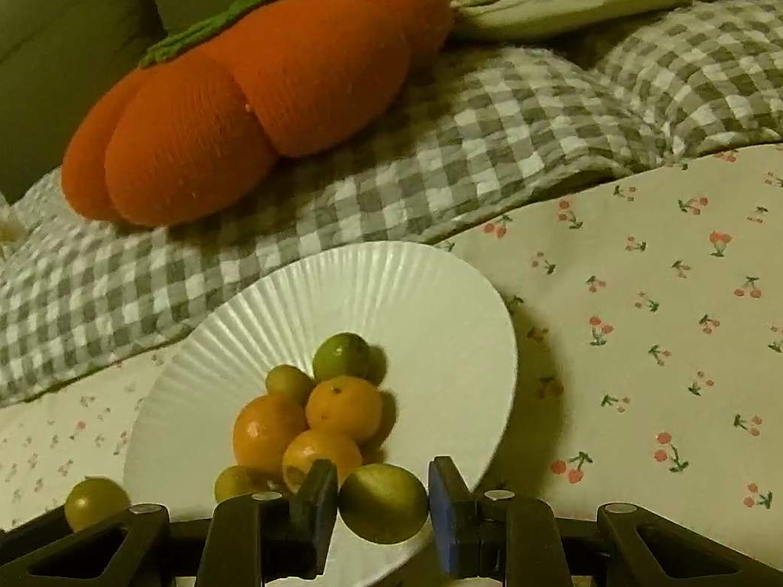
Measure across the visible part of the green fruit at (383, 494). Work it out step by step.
Real span ≈ 2.0 cm
Edges: (383, 464), (383, 544)
Apparent span = 544 - 464 = 80 px
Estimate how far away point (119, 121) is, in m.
0.360
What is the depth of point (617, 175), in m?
0.299
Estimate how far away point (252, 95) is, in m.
0.325
